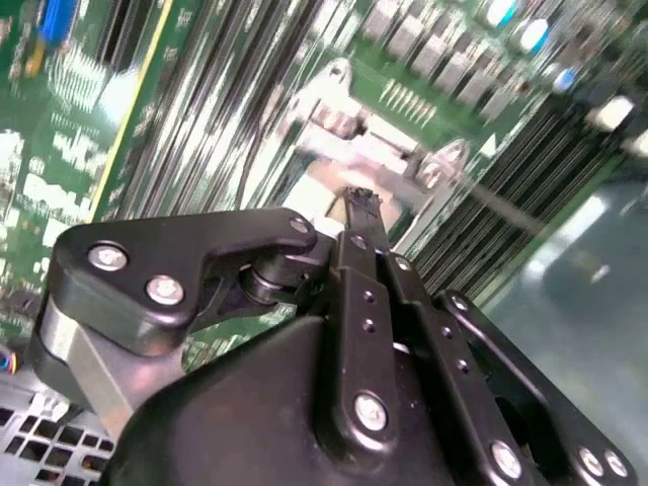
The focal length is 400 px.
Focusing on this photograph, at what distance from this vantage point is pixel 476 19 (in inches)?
5.26

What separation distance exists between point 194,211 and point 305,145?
5.4 centimetres

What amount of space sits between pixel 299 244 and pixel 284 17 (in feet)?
0.257

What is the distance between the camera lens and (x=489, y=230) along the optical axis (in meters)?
0.175

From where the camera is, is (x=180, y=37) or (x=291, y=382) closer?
(x=291, y=382)

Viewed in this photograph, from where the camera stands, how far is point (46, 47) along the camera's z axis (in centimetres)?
12.9

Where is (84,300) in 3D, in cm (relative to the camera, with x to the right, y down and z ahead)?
(-3.9, 1.0, 6.5)

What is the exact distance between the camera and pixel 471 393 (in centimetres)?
7.7

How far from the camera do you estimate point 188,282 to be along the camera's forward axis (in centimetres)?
7.4

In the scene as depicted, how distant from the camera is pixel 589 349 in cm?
14.5

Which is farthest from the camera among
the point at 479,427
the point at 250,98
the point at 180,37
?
the point at 250,98

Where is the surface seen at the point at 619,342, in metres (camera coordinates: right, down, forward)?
(0.104, 0.036, 0.139)

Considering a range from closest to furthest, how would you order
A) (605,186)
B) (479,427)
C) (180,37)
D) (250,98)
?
(479,427)
(180,37)
(250,98)
(605,186)

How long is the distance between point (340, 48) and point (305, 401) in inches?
4.58

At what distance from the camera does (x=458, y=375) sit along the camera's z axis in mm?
80

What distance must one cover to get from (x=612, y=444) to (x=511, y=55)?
0.123m

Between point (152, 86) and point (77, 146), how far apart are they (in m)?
0.052

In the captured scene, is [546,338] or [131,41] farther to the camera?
[546,338]

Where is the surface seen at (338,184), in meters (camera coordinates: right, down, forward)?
(0.006, -0.022, 0.154)

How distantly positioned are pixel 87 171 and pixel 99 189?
38 millimetres

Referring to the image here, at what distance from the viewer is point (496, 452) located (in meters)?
0.066

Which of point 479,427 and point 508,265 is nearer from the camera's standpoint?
point 479,427

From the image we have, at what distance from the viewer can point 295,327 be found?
83 millimetres
